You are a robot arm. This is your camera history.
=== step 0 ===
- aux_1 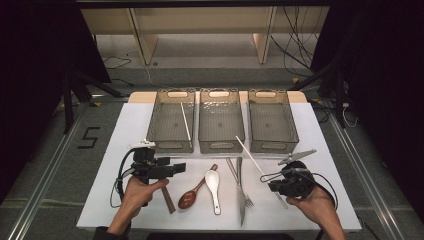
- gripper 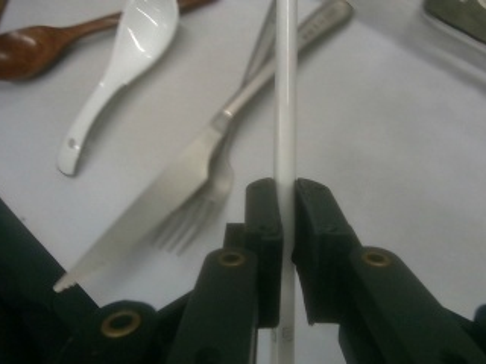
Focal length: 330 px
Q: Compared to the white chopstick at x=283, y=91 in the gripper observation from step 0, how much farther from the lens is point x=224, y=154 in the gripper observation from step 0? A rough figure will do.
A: 0.11 m
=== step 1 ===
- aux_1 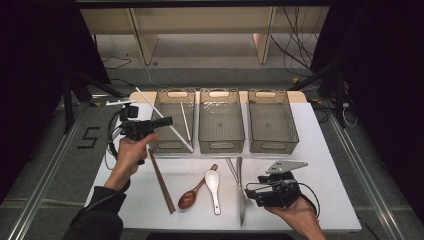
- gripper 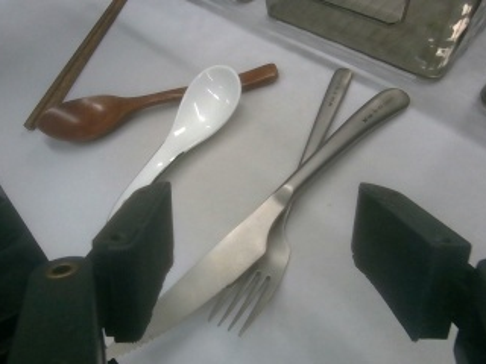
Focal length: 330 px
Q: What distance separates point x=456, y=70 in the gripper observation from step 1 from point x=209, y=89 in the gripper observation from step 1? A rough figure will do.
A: 0.17 m
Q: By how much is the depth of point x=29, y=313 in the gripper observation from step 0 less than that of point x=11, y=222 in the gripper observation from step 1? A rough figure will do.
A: 0.08 m
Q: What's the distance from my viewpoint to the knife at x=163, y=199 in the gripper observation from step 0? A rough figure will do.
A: 0.18 m
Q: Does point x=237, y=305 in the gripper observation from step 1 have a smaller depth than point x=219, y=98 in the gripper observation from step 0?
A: yes
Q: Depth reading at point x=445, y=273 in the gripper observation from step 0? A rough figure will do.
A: 0.16 m
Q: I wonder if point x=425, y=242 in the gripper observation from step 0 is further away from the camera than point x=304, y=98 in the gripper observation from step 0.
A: no
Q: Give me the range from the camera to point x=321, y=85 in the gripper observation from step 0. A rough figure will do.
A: 0.20 m
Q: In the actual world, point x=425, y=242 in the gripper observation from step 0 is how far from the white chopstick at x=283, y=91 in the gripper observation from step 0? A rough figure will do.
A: 0.13 m
